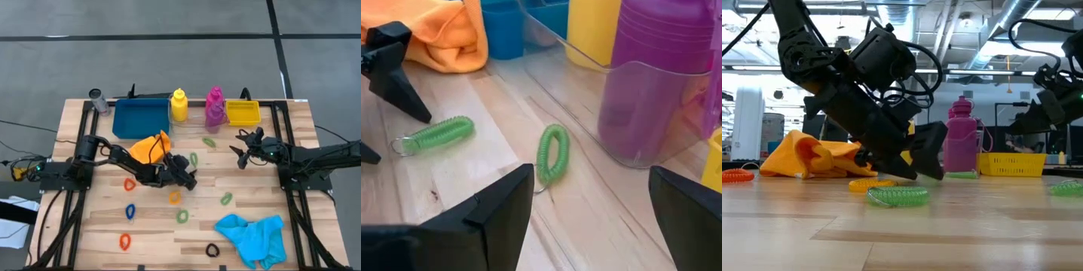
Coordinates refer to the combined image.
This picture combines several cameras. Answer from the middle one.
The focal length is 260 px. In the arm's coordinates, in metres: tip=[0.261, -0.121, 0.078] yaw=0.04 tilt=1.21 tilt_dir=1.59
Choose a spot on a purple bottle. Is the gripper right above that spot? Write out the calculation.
Purple bottle: at (656, 75)
Going straight down, the gripper lands at: (574, 266)
Offset right in the image ≈ 0.044 m
Offset up in the image ≈ 0.075 m
Image right, in the arm's axes = (cos(yaw), sin(yaw)) = (cos(0.04), sin(0.04)) = (0.999, 0.040)
Image up, in the arm's axes = (-sin(yaw), cos(yaw)) = (-0.040, 0.999)
Move = offset right · image right + offset up · image up = 0.044 · (0.999, 0.040) + 0.075 · (-0.040, 0.999) = (0.041, 0.077) m
Target = tip + move = (0.261, -0.121) + (0.041, 0.077) = (0.302, -0.044) m
Distance to move = √(0.041² + 0.077²) = 0.087 m
Lined up (within 0.02 m)? 0.087 ≥ 0.02, so no
